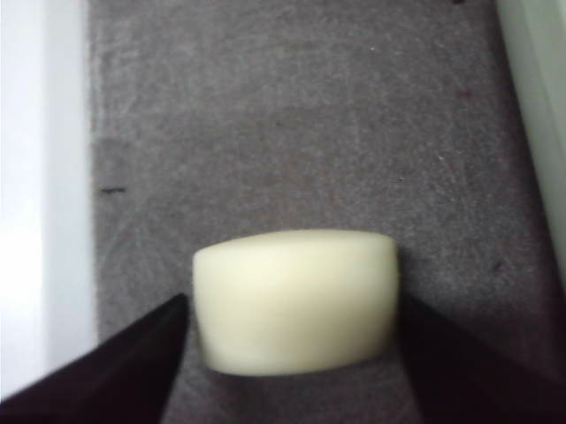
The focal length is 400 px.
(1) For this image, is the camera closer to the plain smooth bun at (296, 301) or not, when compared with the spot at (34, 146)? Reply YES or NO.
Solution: YES
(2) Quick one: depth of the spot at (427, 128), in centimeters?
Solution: 15.3 cm
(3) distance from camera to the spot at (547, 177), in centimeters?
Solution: 12.1 cm
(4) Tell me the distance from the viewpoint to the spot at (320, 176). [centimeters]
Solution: 14.9 cm
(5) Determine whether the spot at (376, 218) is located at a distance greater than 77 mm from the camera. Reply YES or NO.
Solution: YES
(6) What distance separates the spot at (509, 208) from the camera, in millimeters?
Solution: 147 mm
